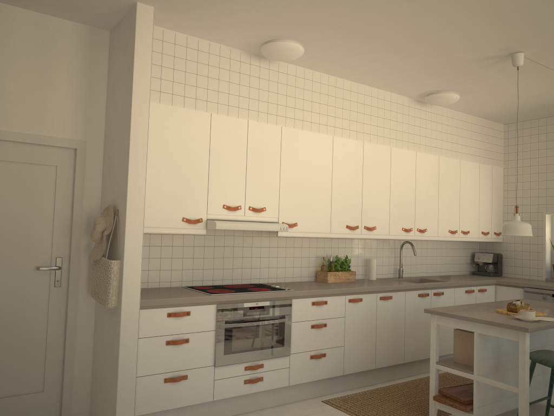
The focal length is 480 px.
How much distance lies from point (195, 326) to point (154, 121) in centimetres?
152

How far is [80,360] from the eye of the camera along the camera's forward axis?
3.50 meters

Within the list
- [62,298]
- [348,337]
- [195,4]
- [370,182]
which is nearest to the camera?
[195,4]

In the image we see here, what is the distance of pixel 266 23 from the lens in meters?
3.45

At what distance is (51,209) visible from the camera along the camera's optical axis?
3.44m

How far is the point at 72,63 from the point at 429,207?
3.83 metres

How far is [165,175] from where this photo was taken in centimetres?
355

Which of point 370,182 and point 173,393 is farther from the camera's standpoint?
point 370,182

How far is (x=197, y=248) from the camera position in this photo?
405cm

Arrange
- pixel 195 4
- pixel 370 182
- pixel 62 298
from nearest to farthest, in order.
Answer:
1. pixel 195 4
2. pixel 62 298
3. pixel 370 182

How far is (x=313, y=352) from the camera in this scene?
4.04 meters

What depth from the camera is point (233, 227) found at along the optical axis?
12.2 ft

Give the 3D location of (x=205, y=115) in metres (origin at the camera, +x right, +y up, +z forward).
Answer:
(-0.56, 0.70, 3.76)

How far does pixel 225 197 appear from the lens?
384 cm

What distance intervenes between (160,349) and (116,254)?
71 centimetres

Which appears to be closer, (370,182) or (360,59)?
(360,59)

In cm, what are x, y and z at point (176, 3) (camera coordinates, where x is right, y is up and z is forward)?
(-67, 133, 318)

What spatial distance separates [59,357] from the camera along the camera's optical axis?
3446mm

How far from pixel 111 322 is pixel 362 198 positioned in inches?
103

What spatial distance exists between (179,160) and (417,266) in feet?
11.0

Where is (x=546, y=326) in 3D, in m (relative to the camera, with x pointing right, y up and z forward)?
(1.76, -0.80, 3.14)

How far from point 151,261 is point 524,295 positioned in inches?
161

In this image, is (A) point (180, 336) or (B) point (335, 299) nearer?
(A) point (180, 336)
